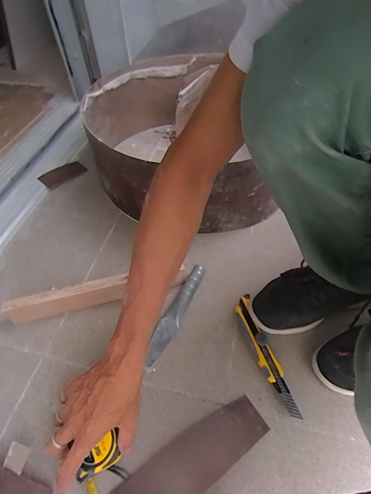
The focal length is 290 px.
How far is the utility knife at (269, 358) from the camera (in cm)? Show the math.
Edge pixels: (239, 298), (292, 417)
True size parallel to the image plane ≈ 21.0 cm
Apparent size = √((292 - 239)² + (417 - 298)²) = 130 px
Depth = focal length · true size / apparent size = 290 · 21.0 / 130 = 46.8 cm
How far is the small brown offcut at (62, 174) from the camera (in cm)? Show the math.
Edge pixels: (43, 184), (82, 164)
True size parallel to the image plane ≈ 11.4 cm
Apparent size = √((82 - 43)² + (184 - 164)²) = 44 px
Depth = focal length · true size / apparent size = 290 · 11.4 / 44 = 75.1 cm
